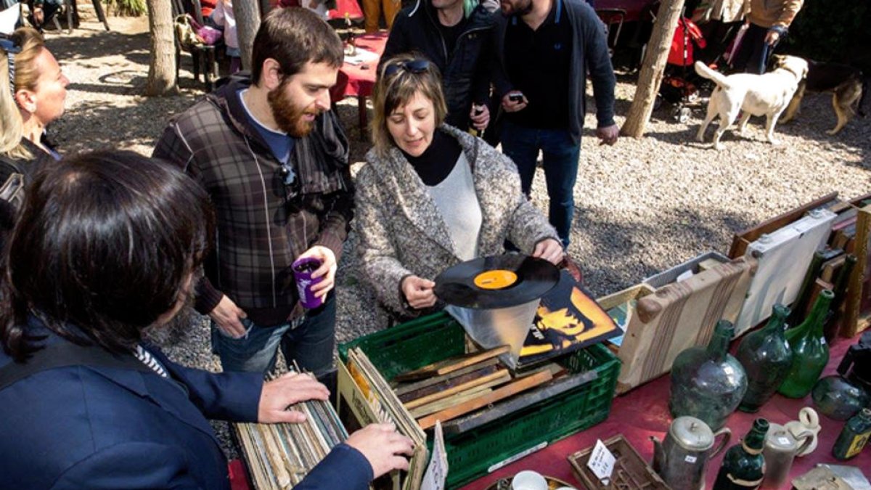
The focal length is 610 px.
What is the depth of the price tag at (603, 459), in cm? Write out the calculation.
Edge pixels: (599, 439), (607, 485)
Actual size ≈ 13.1 cm
Size in pixels = √((607 - 599)² + (485 - 439)²) = 47 px
Depth = focal length × actual size / size in pixels = 610 × 13.1 / 47 = 170.0 cm
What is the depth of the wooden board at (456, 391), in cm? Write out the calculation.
Edge pixels: (404, 405), (509, 373)
Actual size ≈ 31.5 cm
Size in pixels = √((509 - 404)² + (405 - 373)²) = 110 px
Depth = focal length × actual size / size in pixels = 610 × 31.5 / 110 = 174.7 cm
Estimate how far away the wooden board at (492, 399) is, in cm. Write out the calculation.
Edge pixels: (418, 425), (552, 373)
Actual size ≈ 39.8 cm
Size in pixels = √((552 - 418)² + (425 - 373)²) = 144 px
Depth = focal length × actual size / size in pixels = 610 × 39.8 / 144 = 168.6 cm
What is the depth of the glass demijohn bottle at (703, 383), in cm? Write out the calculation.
Edge pixels: (717, 322), (717, 431)
Actual size ≈ 32.5 cm
Size in pixels = 431 - 322 = 109 px
Depth = focal length × actual size / size in pixels = 610 × 32.5 / 109 = 181.9 cm
